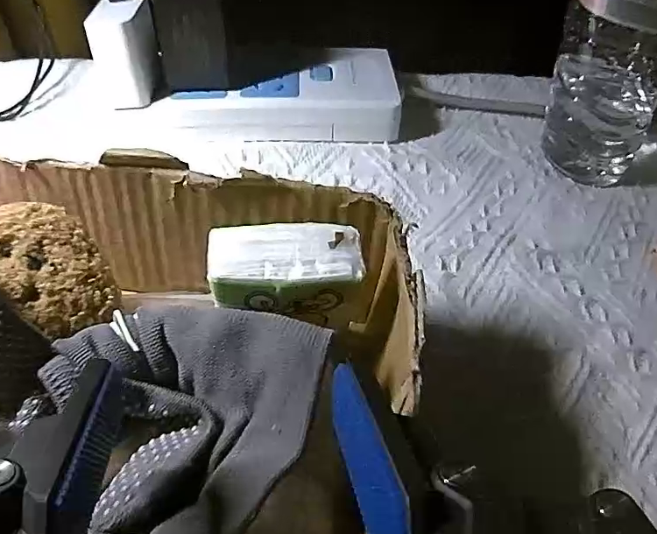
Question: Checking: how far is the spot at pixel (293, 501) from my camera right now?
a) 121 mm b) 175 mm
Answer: b

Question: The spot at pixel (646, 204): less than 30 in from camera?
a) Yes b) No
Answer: a

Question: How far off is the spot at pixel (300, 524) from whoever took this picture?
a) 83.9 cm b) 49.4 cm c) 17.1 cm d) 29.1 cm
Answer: c

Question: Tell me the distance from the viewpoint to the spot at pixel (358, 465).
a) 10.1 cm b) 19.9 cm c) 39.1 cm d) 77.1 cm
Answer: a

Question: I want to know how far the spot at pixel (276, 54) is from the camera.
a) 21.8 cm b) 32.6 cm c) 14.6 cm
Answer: b

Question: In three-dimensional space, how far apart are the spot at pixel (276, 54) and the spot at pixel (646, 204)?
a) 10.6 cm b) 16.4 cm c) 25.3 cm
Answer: c

